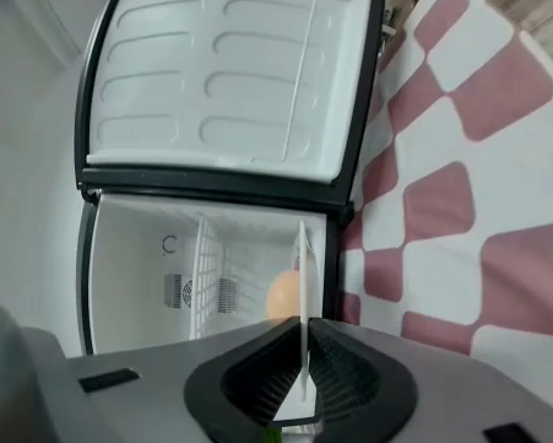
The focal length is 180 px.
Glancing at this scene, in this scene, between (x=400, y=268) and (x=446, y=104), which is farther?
(x=400, y=268)

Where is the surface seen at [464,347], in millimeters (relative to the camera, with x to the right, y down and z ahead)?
(139, 97, 80)

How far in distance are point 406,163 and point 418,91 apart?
9.1cm

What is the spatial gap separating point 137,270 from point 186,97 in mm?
389

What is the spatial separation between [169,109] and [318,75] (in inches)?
8.14

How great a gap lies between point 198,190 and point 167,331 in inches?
16.90

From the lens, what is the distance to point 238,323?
46.2cm

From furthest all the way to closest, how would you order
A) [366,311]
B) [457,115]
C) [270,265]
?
[270,265]
[366,311]
[457,115]

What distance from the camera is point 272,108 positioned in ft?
0.760

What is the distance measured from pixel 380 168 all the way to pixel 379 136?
53 millimetres

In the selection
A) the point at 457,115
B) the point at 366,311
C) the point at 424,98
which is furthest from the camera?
the point at 366,311

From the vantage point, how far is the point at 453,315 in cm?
9.8

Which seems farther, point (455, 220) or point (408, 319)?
point (408, 319)

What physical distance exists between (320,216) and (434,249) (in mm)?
201

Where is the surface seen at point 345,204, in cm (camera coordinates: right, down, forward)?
(10.4, -2.7, 27.1)

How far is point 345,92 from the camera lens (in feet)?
0.626

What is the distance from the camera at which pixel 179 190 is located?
0.260 meters

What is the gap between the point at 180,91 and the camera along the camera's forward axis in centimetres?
21.9

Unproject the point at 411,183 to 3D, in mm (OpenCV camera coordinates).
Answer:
(146, -44, 170)

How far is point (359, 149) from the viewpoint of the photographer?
24.5 centimetres

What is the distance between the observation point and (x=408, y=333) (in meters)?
0.143

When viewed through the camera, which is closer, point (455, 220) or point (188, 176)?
point (455, 220)

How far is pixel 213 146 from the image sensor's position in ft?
0.800
